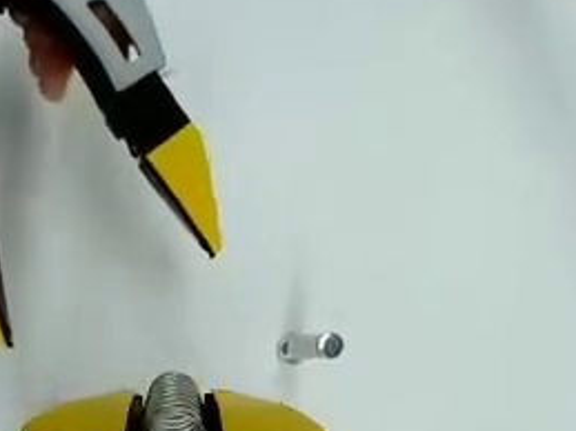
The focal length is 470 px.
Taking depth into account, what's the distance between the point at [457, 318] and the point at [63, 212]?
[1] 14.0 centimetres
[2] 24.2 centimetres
[2] 24.2 centimetres
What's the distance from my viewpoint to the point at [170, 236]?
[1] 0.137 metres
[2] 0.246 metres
[2] 0.246 metres
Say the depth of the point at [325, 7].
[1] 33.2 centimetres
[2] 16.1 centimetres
[1] 33.2 centimetres
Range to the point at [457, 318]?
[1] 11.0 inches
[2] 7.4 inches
[1] 11.0 inches
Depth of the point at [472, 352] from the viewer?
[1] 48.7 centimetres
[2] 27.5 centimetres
[2] 27.5 centimetres
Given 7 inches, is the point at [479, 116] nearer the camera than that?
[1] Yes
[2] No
[2] No
